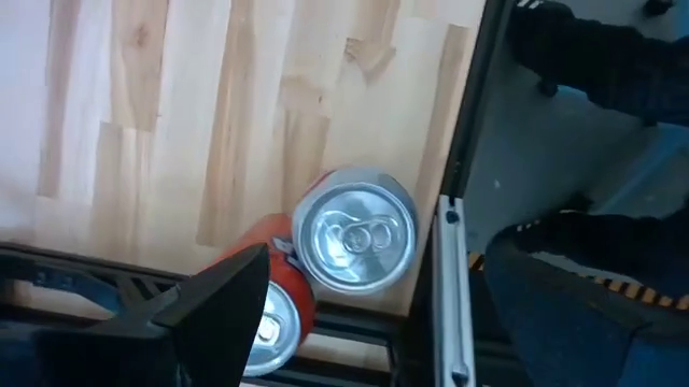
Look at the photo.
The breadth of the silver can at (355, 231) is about 0.059 metres.
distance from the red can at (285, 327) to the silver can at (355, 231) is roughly 0.059 metres
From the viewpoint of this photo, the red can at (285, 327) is 0.170 metres away.
